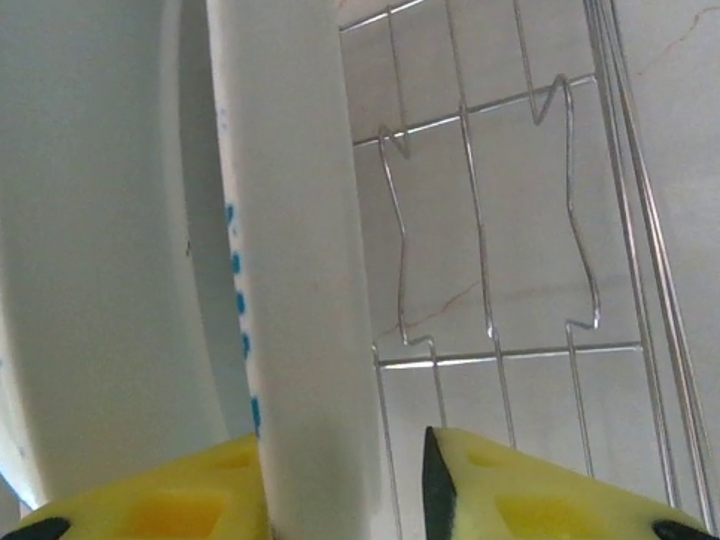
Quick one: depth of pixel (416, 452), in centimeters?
That's 29.3 centimeters.
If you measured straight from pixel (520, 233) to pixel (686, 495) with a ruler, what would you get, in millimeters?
Roughly 125 millimeters.
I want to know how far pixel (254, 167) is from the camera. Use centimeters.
Maybe 6.3 centimeters.
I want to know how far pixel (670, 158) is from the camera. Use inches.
Around 9.5 inches.
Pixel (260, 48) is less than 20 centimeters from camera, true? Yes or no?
yes
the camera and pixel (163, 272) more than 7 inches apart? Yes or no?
no
